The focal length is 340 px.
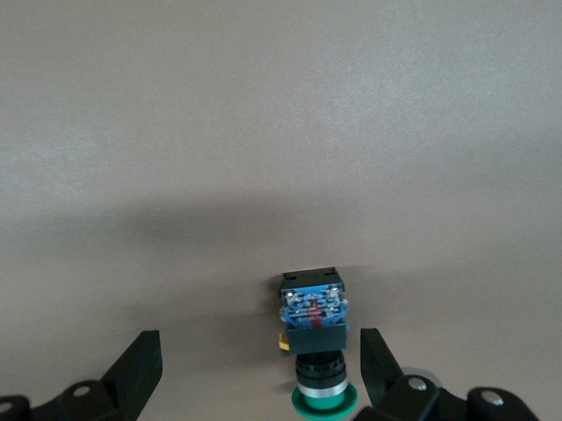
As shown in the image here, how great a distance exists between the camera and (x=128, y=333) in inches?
8.33

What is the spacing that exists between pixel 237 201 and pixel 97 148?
86 mm

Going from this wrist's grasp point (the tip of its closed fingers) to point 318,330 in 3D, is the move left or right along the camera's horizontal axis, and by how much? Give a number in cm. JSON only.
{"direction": "right", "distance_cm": 2.9}

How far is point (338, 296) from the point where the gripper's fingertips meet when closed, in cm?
4.5

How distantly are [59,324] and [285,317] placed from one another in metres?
0.15

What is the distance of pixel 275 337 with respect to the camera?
21.1 cm

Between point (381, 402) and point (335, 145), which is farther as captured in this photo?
point (335, 145)

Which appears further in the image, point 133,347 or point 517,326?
point 517,326

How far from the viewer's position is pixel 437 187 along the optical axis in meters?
0.20

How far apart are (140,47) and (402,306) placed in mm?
214

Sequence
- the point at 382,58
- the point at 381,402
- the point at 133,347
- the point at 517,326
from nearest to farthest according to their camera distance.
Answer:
the point at 381,402 < the point at 133,347 < the point at 382,58 < the point at 517,326

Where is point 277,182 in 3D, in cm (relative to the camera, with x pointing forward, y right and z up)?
(19.7, -0.3, 1.7)

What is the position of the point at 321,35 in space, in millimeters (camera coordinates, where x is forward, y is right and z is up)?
(185, 21, 96)

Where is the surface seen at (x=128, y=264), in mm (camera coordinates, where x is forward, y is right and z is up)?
(205, -94, -32)

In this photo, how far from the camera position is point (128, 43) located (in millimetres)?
187

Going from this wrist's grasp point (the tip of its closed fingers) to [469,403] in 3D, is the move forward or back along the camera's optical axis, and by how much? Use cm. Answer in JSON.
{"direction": "back", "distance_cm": 6.6}

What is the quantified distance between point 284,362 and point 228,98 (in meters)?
0.16

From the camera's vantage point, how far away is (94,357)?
214mm

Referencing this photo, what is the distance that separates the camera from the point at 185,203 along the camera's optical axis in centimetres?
20.0

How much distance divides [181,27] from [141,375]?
174mm

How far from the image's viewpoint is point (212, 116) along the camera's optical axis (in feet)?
0.63

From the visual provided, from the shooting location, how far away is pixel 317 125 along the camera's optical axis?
19.2 centimetres

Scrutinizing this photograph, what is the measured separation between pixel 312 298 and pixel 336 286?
0.01 metres

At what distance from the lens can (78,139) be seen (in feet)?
0.64

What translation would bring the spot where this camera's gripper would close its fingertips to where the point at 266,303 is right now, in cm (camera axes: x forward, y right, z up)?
(4.4, 0.1, 0.3)

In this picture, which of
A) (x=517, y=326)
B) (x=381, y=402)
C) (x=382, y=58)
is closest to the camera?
(x=381, y=402)
